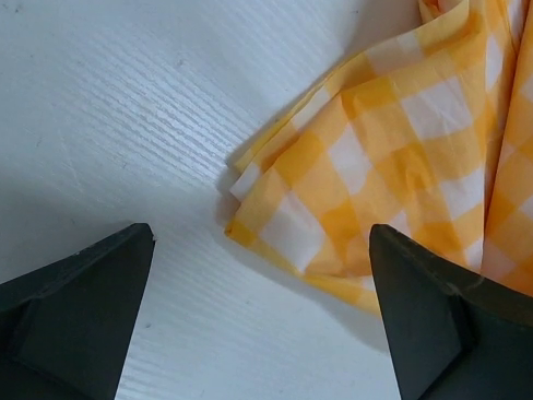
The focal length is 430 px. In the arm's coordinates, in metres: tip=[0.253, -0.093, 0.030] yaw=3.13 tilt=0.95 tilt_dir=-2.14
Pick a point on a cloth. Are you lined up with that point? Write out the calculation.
Cloth: at (472, 134)
Spot straight below the gripper: (234, 221)
Offset right in the picture ≈ 0.112 m
Offset up in the picture ≈ 0.031 m
Picture right, in the arm's axes = (cos(yaw), sin(yaw)) = (cos(3.13), sin(3.13)) = (-1.000, 0.012)
Picture up, in the arm's axes = (-sin(yaw), cos(yaw)) = (-0.012, -1.000)
Move = offset right × picture right + offset up × picture up = 0.112 × (-1.000, 0.012) + 0.031 × (-0.012, -1.000) = (-0.112, -0.030) m
Target = tip + move = (0.253, -0.093) + (-0.112, -0.030) = (0.141, -0.123) m
Distance to move = √((-0.112)² + (-0.030)²) = 0.116 m
Lined up (within 0.02 m)? 0.116 ≥ 0.02, so no
